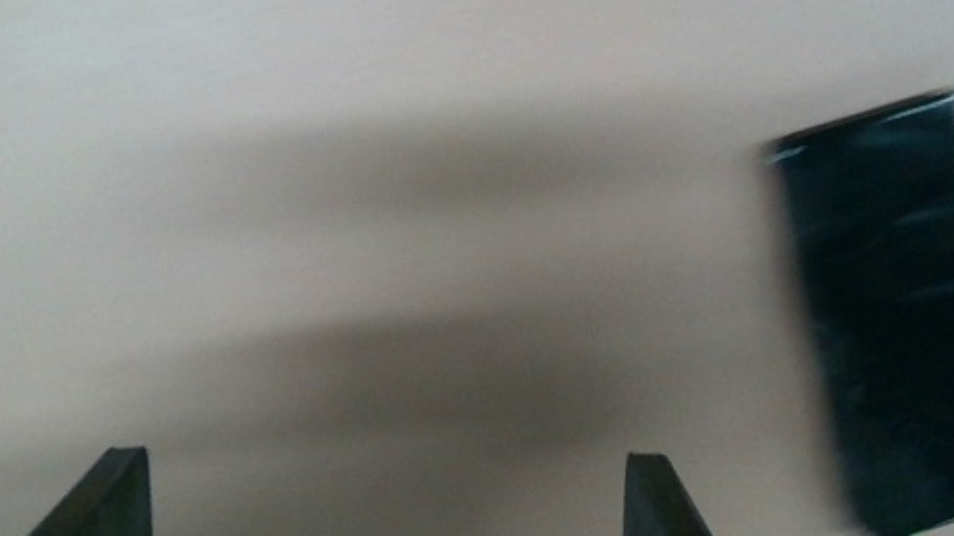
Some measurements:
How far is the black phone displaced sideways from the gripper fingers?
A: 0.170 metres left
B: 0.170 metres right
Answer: B
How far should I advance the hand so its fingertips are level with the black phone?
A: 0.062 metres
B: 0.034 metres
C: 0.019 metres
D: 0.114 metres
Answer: D
